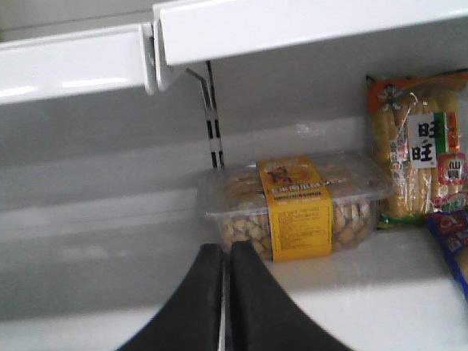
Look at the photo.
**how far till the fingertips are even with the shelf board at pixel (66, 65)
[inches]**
Approximately 4.9 in

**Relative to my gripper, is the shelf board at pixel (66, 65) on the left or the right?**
Left

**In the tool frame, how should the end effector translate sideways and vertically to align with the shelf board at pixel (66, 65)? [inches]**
3.3 in to the left; 1.9 in up

